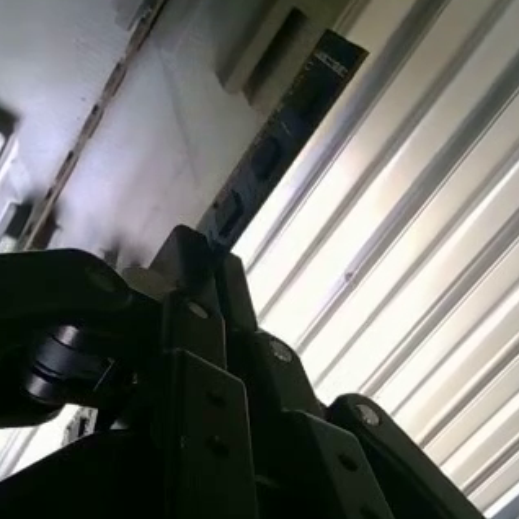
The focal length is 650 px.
Sanity check: how long is the dark strip really? Roughly is fine. -> Approximately 51 mm.
